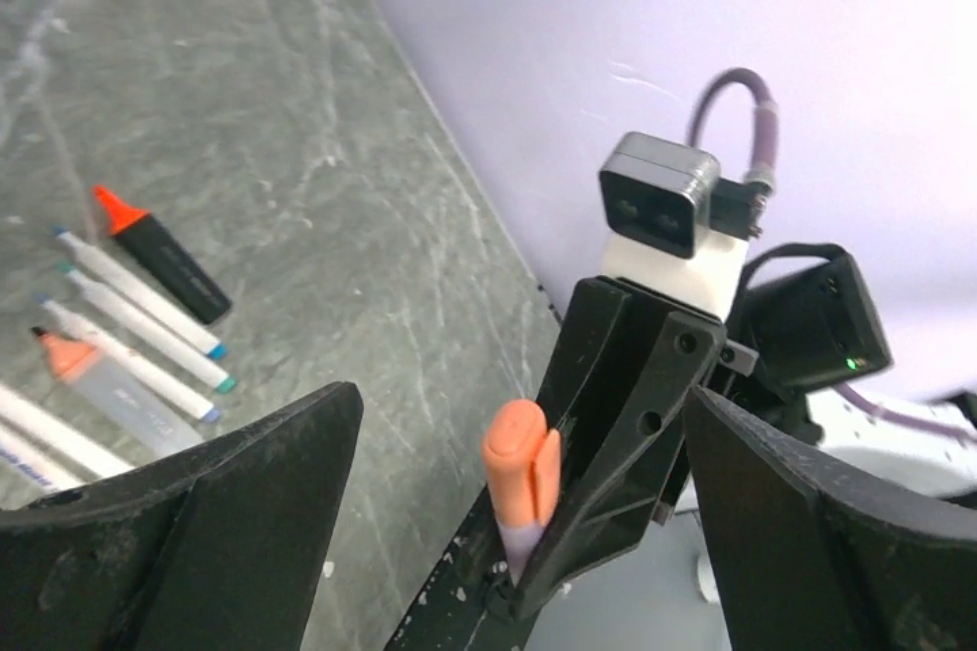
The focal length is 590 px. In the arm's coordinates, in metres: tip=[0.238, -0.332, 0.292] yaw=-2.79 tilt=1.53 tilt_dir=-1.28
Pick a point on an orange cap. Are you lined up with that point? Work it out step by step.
Orange cap: pixel (124, 213)
Spot straight below the gripper: (89, 558)
Offset right in the image ≈ -0.063 m (measured parallel to the ground, though from here the point appears right of the landing spot)
Offset up in the image ≈ 0.182 m
Image right, in the arm's axes = (cos(yaw), sin(yaw)) = (cos(-2.79), sin(-2.79)) = (-0.939, -0.344)
Image up, in the arm's axes = (-sin(yaw), cos(yaw)) = (0.344, -0.939)
Move = offset right · image right + offset up · image up = -0.063 · (-0.939, -0.344) + 0.182 · (0.344, -0.939) = (0.122, -0.149) m
New position = tip + move = (0.238, -0.332) + (0.122, -0.149) = (0.360, -0.481) m
Length of the move = √(0.122² + (-0.149)²) = 0.193 m
Lined up (within 0.02 m)? 0.193 ≥ 0.02, so no
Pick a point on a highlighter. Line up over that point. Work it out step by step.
Highlighter: pixel (519, 444)
Spot straight below the gripper: (89, 558)
Offset right in the image ≈ 0.012 m
Offset up in the image ≈ -0.005 m (measured parallel to the ground, though from here the point appears above the landing spot)
Image right, in the arm's axes = (cos(yaw), sin(yaw)) = (cos(-2.79), sin(-2.79)) = (-0.939, -0.344)
Image up, in the arm's axes = (-sin(yaw), cos(yaw)) = (0.344, -0.939)
Move = offset right · image right + offset up · image up = 0.012 · (-0.939, -0.344) + (-0.005) · (0.344, -0.939) = (-0.013, 0.001) m
New position = tip + move = (0.238, -0.332) + (-0.013, 0.001) = (0.225, -0.331) m
Length of the move = √((-0.013)² + 0.001²) = 0.013 m
Lined up already (within 0.02 m)? 0.013 < 0.02, so yes
